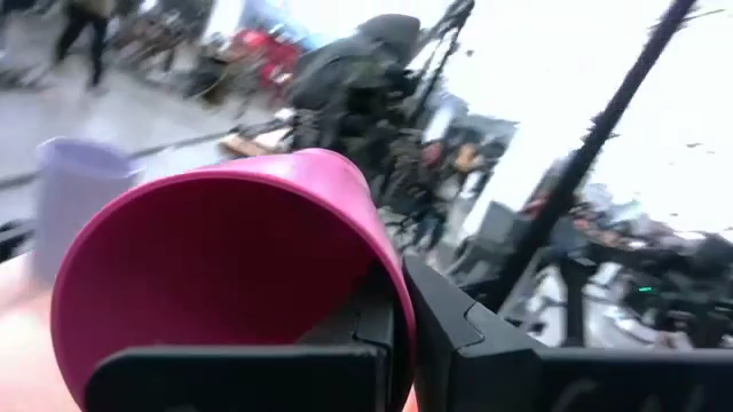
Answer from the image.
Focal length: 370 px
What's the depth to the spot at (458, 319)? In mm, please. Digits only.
68
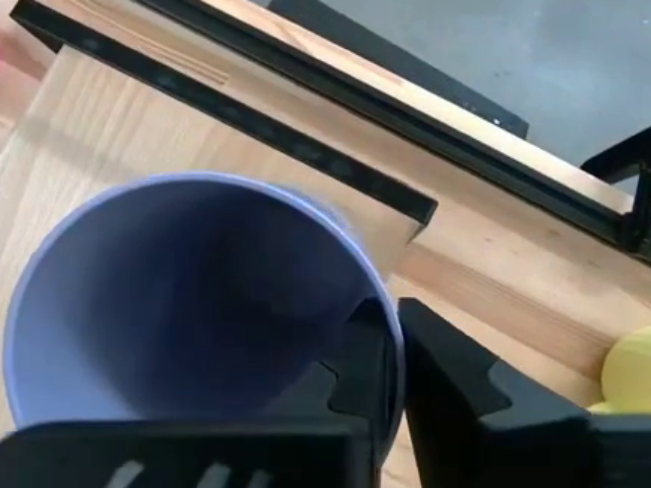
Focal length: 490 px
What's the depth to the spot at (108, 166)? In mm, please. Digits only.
233
